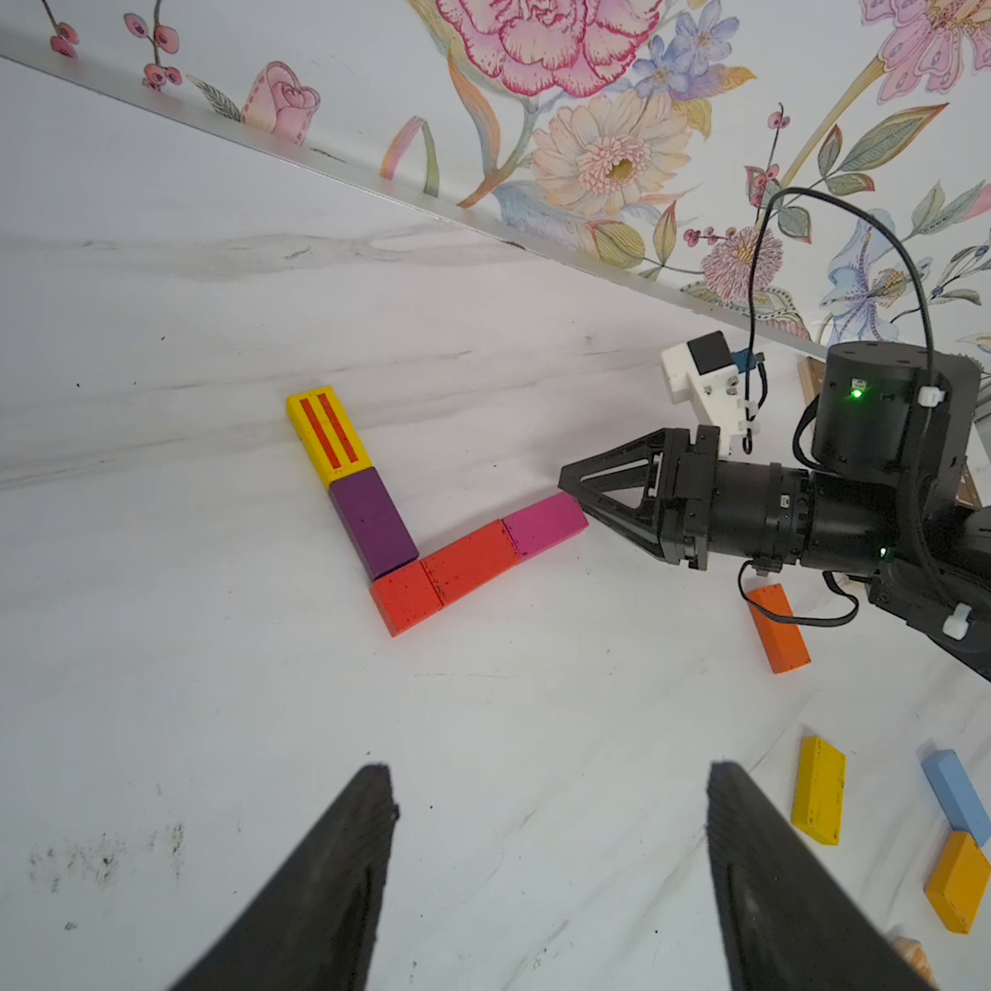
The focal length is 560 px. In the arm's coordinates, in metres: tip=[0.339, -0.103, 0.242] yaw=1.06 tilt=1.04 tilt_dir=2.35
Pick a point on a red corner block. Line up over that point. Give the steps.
Red corner block: at (407, 600)
Spot straight below the gripper: (358, 810)
Gap right in the image ~ 0.008 m
Gap up in the image ~ 0.098 m
Image right, in the arm's axes = (cos(yaw), sin(yaw)) = (cos(1.06), sin(1.06)) = (0.489, 0.872)
Image up, in the arm's axes = (-sin(yaw), cos(yaw)) = (-0.872, 0.489)
Move = gap right * image right + gap up * image up = 0.008 * (0.489, 0.872) + 0.098 * (-0.872, 0.489) = (-0.082, 0.055) m
Target = tip + move = (0.339, -0.103) + (-0.082, 0.055) = (0.257, -0.048) m
Distance to move = sqrt((-0.082)**2 + 0.055**2) = 0.099 m
Already lined up (within 0.02 m)? 0.099 >= 0.02, so no
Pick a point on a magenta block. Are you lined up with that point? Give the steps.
Magenta block: at (551, 521)
Spot straight below the gripper: (358, 810)
Gap right in the image ~ 0.098 m
Gap up in the image ~ 0.161 m
Image right, in the arm's axes = (cos(yaw), sin(yaw)) = (cos(1.06), sin(1.06)) = (0.489, 0.872)
Image up, in the arm's axes = (-sin(yaw), cos(yaw)) = (-0.872, 0.489)
Move = gap right * image right + gap up * image up = 0.098 * (0.489, 0.872) + 0.161 * (-0.872, 0.489) = (-0.092, 0.164) m
Target = tip + move = (0.339, -0.103) + (-0.092, 0.164) = (0.247, 0.061) m
Distance to move = sqrt((-0.092)**2 + 0.164**2) = 0.188 m
Lined up (within 0.02 m)? 0.188 >= 0.02, so no
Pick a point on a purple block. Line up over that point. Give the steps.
Purple block: at (363, 504)
Spot straight below the gripper: (358, 810)
Gap right in the image ~ -0.024 m
Gap up in the image ~ 0.148 m
Image right, in the arm's axes = (cos(yaw), sin(yaw)) = (cos(1.06), sin(1.06)) = (0.489, 0.872)
Image up, in the arm's axes = (-sin(yaw), cos(yaw)) = (-0.872, 0.489)
Move = gap right * image right + gap up * image up = -0.024 * (0.489, 0.872) + 0.148 * (-0.872, 0.489) = (-0.141, 0.051) m
Target = tip + move = (0.339, -0.103) + (-0.141, 0.051) = (0.198, -0.052) m
Distance to move = sqrt((-0.141)**2 + 0.051**2) = 0.150 m
Already lined up (within 0.02 m)? 0.150 >= 0.02, so no
